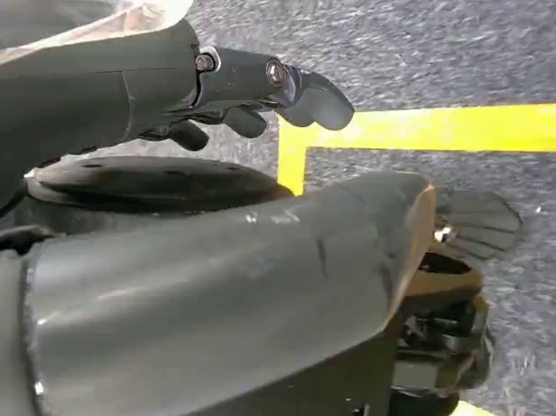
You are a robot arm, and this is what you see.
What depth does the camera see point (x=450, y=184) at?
It's roughly 60.7 centimeters from the lens.
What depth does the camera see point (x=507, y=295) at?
It's roughly 57.9 centimeters from the lens.
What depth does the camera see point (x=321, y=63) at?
It's roughly 71.7 centimeters from the lens.
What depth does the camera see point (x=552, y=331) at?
It's roughly 55.3 centimeters from the lens.
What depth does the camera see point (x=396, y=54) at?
It's roughly 63.8 centimeters from the lens.
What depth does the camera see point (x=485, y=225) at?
It's roughly 57.5 centimeters from the lens.
